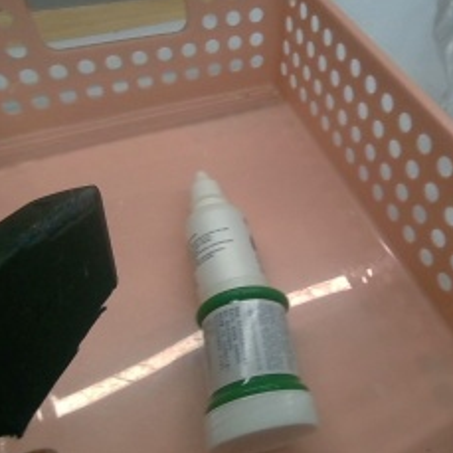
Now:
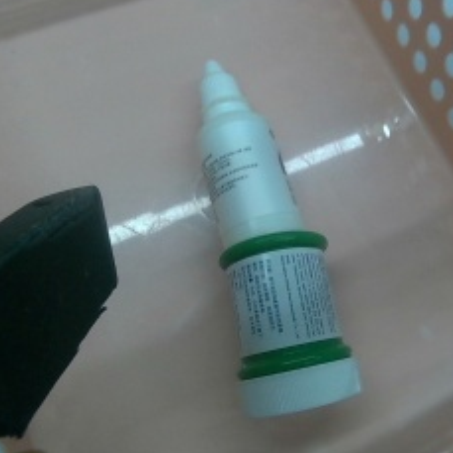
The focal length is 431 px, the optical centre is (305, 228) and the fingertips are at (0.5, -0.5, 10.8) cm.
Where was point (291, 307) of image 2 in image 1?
[255, 344]
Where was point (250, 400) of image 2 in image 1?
[214, 428]
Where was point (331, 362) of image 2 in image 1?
[288, 390]
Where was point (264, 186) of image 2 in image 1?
[237, 256]
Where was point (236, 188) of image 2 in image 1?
[214, 257]
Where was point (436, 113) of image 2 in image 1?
[394, 231]
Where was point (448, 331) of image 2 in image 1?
[401, 389]
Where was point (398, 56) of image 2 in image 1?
[361, 189]
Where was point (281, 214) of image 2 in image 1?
[250, 277]
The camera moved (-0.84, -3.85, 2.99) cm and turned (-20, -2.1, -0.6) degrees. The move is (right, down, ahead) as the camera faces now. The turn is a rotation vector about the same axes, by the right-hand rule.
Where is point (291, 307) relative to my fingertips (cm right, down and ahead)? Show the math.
In image 1: (255, 344)
Lens distortion: small
With the camera's turn undone = (255, 344) rotated by (20, 2.1, 0.6) degrees = (272, 190)
Disparity in y = 190 − 307 = -117 px
Pixels from centre = 190 − 228 = -38 px
Depth = (focal length × move down − pixels from centre × move ahead) ÷ disparity = (431 × (-3.85) − (-38) × 2.99) ÷ (-117) = (-1659.35 − (-113.62)) ÷ (-117) = -1545.73 ÷ (-117) = 13.2 cm
Right of the camera = (x − centre x) × depth ÷ focal length = (291 − 305) × 13.2 ÷ 431 = -0.4 cm
Down from the camera = (y − centre y) × depth ÷ focal length = (307 − 228) × 13.2 ÷ 431 = 2.4 cm
From the fingertips = (right, down, depth) − fingertips = (-0.4, 2.4, 13.2) − (0.5, -0.5, 10.8) = (-0.9, 2.9, 2.4) cm
Is that point where the fingertips would close? no
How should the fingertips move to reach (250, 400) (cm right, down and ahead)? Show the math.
In image 1: (214, 428)
Lens distortion: small
With the camera's turn undone = (214, 428) rotated by (20, 2.1, 0.6) degrees = (237, 263)
Disparity in y = 263 − 400 = -137 px
Pixels from centre = 263 − 228 = 35 px
Depth = (focal length × move down − pixels from centre × move ahead) ÷ disparity = (431 × (-3.85) − 35 × 2.99) ÷ (-137) = (-1659.35 − 104.65) ÷ (-137) = -1764 ÷ (-137) = 12.9 cm
Right of the camera = (x − centre x) × depth ÷ focal length = (250 − 305) × 12.9 ÷ 431 = -1.6 cm
Down from the camera = (y − centre y) × depth ÷ focal length = (400 − 228) × 12.9 ÷ 431 = 5.1 cm
From the fingertips = (right, down, depth) − fingertips = (-1.6, 5.1, 12.9) − (0.5, -0.5, 10.8) = (-2.1, 5.6, 2.1) cm
Is that point where the fingertips would close? no
